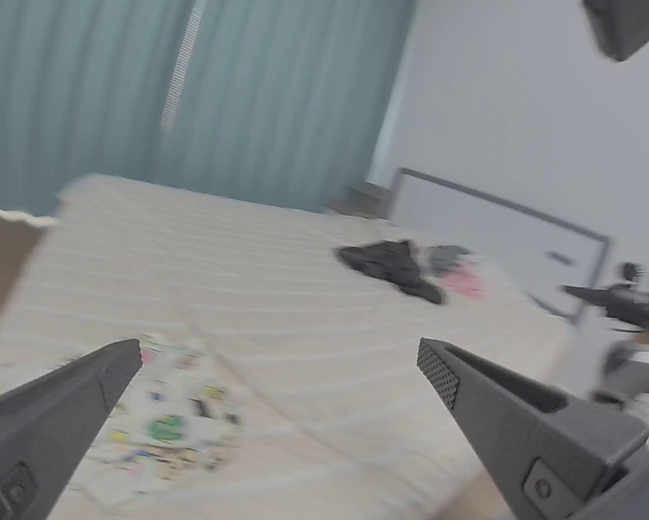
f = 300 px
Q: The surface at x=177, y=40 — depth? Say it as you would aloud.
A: one hundred eighteen centimetres
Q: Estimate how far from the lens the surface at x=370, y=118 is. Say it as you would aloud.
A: two hundred seventeen centimetres
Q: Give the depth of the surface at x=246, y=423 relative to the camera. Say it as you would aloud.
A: thirty-nine centimetres
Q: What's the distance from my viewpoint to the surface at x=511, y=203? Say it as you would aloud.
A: one hundred fifty-six centimetres
